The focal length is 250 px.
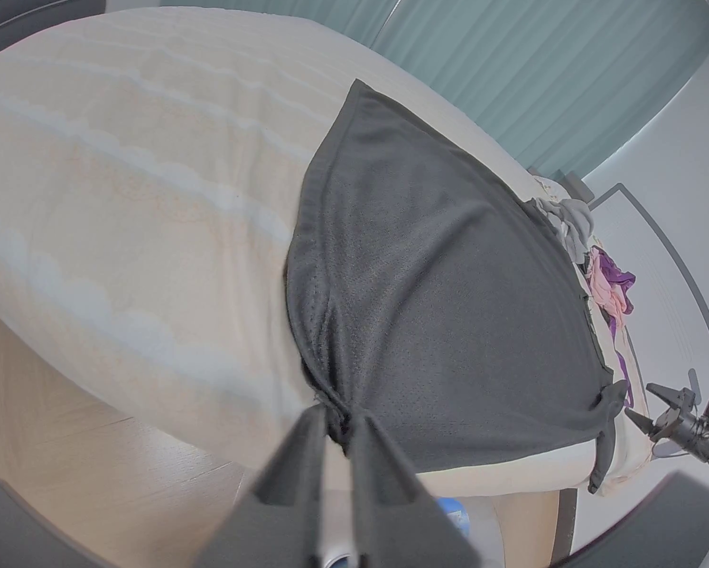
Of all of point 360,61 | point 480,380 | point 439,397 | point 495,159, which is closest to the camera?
point 439,397

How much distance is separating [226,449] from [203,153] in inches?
6.26

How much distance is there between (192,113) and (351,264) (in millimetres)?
153

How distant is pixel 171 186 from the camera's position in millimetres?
99

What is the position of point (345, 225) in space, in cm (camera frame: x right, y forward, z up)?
(-0.5, 14.4, 3.5)

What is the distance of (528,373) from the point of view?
0.601 ft

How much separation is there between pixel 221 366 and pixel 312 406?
0.039 meters

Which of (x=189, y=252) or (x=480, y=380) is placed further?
(x=480, y=380)

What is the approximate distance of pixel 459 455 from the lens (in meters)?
0.123

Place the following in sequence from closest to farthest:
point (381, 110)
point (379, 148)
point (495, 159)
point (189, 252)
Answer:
point (189, 252) → point (379, 148) → point (381, 110) → point (495, 159)

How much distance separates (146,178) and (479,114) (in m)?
1.807

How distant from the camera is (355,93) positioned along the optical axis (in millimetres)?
280

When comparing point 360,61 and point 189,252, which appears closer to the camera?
point 189,252

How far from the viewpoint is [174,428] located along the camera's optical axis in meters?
0.083

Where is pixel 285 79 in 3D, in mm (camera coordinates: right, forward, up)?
(-73, 222, 230)

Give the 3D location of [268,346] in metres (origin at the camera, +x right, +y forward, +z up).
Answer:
(-0.034, 0.092, -0.025)

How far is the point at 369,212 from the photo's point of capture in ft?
0.519

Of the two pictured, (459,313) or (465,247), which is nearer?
(459,313)

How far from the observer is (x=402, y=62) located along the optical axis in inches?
44.86

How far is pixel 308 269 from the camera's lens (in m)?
0.116

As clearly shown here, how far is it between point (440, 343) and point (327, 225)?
0.303ft

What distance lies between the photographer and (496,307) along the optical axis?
7.32 inches

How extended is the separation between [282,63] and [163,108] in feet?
0.716
